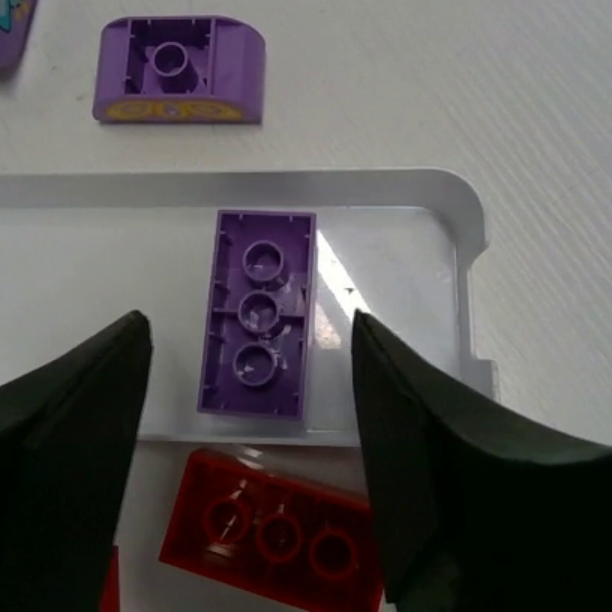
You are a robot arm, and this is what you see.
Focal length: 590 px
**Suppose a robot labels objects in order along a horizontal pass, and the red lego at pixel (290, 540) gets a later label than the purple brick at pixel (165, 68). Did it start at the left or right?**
left

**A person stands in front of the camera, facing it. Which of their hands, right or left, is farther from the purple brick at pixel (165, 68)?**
left

